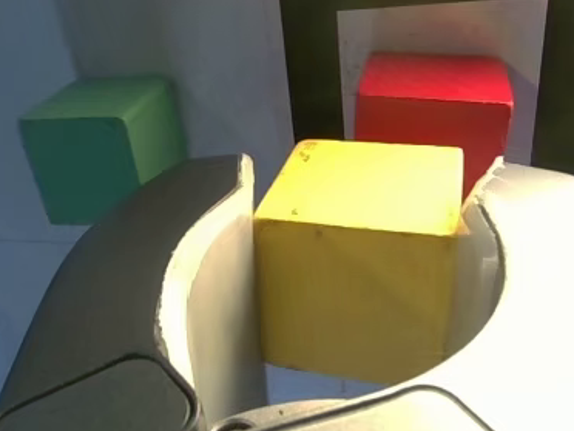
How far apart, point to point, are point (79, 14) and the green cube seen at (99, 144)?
5.5 centimeters.
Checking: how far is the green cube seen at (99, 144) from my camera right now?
18.5 centimeters.
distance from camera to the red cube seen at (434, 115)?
15.9 centimeters.
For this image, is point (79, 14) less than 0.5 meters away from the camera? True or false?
True.
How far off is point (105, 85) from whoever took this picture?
20.8 centimeters.
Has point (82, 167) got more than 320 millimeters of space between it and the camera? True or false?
False.
